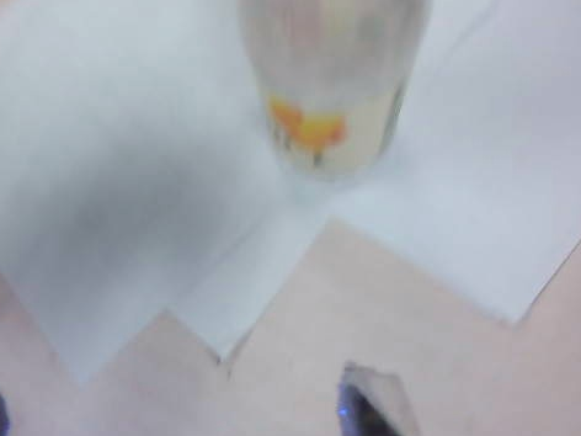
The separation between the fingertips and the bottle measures 115 mm.
